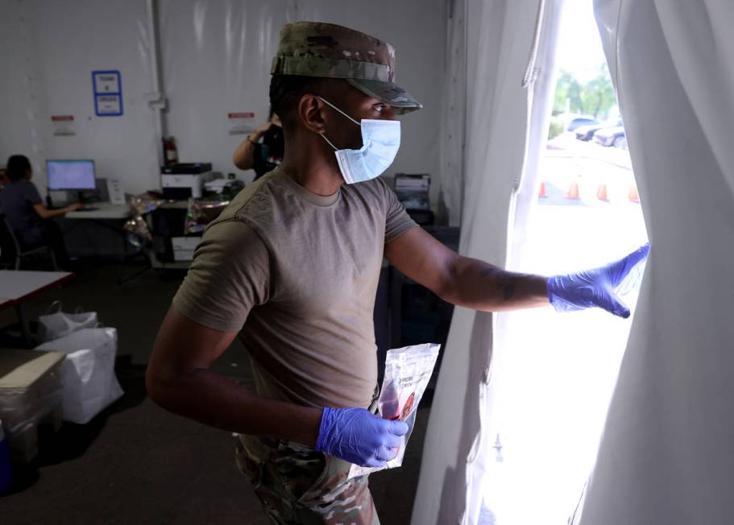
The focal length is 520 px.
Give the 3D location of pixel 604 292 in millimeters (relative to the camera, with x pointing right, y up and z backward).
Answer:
(480, -61, -1046)

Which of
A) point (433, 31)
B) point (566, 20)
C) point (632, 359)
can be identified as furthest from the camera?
point (433, 31)

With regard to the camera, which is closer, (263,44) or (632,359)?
(632,359)

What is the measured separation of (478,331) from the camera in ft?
4.53

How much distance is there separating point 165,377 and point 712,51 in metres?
0.92

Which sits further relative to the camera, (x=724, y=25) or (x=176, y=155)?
(x=176, y=155)

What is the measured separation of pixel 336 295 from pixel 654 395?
578 millimetres

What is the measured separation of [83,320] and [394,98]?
256 centimetres

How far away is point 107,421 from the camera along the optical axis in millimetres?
2580

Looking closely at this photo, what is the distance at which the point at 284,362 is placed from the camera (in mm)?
1061

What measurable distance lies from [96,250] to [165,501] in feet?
13.2

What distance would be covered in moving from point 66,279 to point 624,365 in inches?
110

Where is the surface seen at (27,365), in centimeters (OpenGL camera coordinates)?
(-148, -45, -226)

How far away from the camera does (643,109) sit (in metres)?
0.71

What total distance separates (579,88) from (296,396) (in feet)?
3.52

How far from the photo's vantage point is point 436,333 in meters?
2.92

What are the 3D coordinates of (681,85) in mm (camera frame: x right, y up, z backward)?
(384, 216, -632)

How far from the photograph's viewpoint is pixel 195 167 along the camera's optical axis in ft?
15.2

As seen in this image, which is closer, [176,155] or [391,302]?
[391,302]

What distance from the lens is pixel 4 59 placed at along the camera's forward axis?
197 inches

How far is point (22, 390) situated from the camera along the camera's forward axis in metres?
2.12

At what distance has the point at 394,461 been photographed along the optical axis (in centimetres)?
110

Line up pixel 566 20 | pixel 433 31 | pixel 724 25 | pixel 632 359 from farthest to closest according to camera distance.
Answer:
pixel 433 31, pixel 566 20, pixel 632 359, pixel 724 25
